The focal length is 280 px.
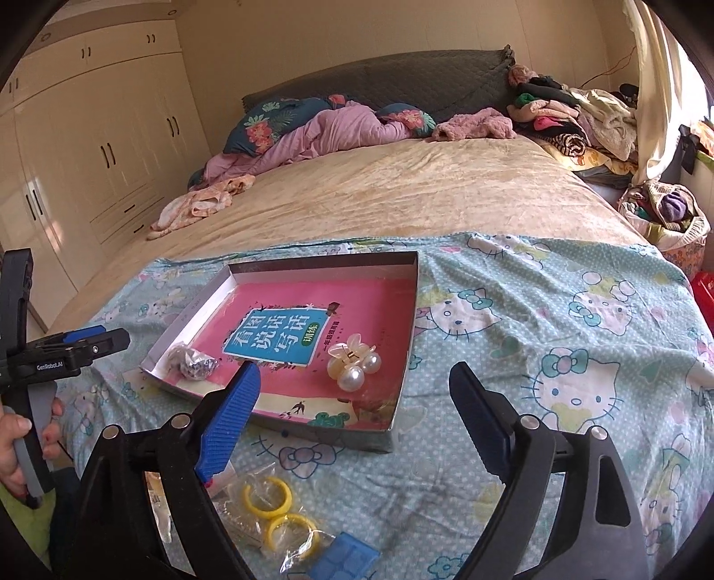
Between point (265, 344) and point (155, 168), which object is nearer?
point (265, 344)

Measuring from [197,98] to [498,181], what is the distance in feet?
9.915

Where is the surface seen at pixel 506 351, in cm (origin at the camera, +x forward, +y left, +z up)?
(21.6, -13.7, -5.2)

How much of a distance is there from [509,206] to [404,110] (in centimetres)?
107.8

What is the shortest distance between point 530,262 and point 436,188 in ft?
1.170

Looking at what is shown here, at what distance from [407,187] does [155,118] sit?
2.607 m

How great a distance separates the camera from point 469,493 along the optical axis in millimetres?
136

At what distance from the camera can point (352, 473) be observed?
0.563 ft

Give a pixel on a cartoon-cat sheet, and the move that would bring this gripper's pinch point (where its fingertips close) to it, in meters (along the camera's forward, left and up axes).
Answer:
[557, 338], offset (0.081, -0.196, -0.008)

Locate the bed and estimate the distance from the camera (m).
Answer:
[401, 188], 0.625 m

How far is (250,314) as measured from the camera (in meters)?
0.350

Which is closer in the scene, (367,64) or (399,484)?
(399,484)

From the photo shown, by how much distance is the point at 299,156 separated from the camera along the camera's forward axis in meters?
1.359

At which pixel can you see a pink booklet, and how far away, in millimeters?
[285,330], 304 millimeters

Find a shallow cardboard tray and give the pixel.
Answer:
(412, 312)

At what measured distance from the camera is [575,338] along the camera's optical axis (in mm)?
202

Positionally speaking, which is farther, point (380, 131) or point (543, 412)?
point (380, 131)

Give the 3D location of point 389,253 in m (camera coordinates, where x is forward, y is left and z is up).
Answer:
(0.334, -0.043, 0.049)

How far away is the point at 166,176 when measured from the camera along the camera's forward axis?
6.394 ft

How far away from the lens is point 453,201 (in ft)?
1.716

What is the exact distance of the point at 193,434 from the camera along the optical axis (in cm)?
6.6
